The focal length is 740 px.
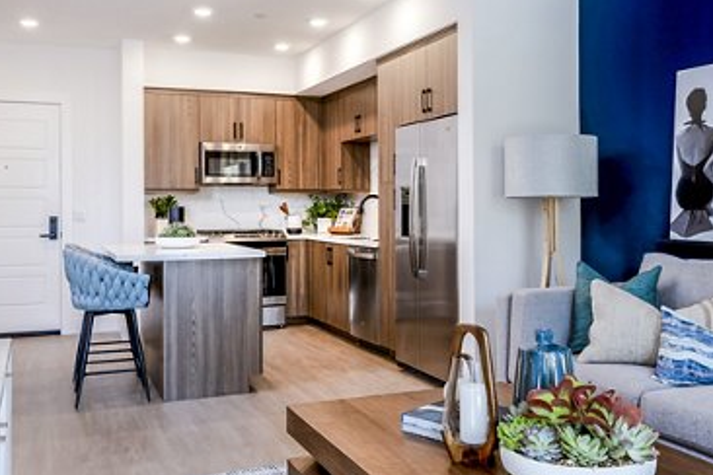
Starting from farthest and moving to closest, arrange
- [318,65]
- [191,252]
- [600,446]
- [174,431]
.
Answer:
[318,65] → [191,252] → [174,431] → [600,446]

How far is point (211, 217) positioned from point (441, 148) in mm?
3312

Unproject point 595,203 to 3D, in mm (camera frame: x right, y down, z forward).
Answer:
(1479, -213, 4567)

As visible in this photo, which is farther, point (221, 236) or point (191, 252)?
point (221, 236)

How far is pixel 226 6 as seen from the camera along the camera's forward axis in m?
5.48

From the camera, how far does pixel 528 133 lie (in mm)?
4514

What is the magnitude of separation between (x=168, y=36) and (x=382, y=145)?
228 centimetres

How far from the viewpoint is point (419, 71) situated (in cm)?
500

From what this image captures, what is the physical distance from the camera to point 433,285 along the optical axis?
482 cm

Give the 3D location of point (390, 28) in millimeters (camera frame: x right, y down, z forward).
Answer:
(249, -1522, 5341)

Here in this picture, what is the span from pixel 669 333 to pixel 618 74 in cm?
192

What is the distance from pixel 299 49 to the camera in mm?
6993

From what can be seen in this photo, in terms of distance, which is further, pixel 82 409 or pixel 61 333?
pixel 61 333

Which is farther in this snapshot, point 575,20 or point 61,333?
point 61,333

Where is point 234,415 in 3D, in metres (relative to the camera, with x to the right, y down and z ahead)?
(-0.67, 0.98, 4.15)

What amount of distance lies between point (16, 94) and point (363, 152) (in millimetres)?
3173

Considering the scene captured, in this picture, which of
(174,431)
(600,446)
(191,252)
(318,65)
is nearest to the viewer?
(600,446)

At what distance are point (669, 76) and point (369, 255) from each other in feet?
8.69

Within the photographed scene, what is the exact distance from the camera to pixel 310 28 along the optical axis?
6122 mm

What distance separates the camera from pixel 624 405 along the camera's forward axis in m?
1.76

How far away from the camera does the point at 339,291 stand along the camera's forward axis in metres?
6.43

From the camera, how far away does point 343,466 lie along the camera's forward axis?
6.86ft

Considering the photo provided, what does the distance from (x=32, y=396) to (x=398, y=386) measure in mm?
2256
